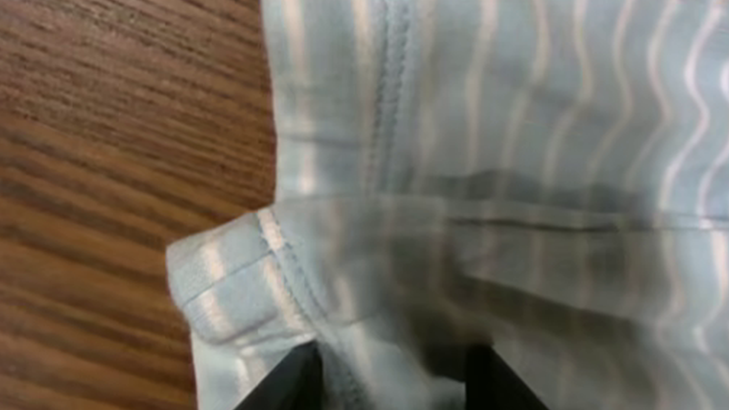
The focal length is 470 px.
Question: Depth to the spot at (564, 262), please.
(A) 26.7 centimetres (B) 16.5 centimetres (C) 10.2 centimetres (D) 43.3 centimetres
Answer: C

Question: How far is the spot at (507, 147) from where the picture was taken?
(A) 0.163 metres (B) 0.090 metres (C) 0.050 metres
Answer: B

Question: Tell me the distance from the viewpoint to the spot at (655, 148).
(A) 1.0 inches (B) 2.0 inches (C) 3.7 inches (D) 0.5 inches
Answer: C

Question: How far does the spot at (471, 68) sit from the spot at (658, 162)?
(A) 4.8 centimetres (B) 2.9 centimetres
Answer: A

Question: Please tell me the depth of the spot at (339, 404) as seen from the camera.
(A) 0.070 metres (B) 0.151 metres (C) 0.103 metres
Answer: C

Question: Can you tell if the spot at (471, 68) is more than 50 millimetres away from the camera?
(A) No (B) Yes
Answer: B

